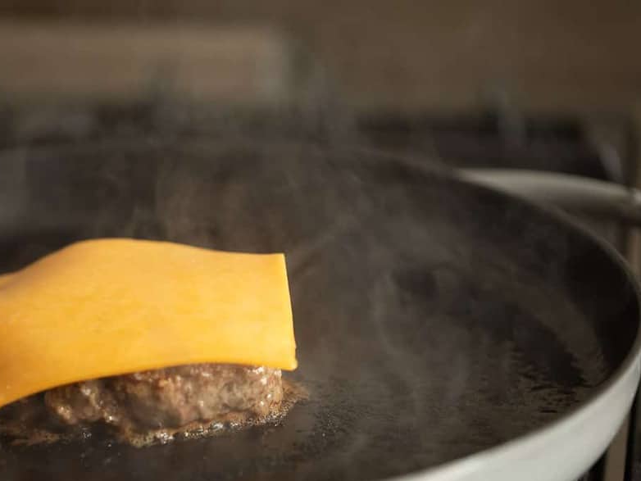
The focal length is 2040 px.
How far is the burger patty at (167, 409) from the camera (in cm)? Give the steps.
Edges: (56, 423), (290, 385)
True size: about 7.1 cm
Size in the image = sqrt((290 - 56)^2 + (423 - 385)^2) = 237 px
Depth = focal length * true size / size in the image = 2040 * 7.1 / 237 = 61.1 cm
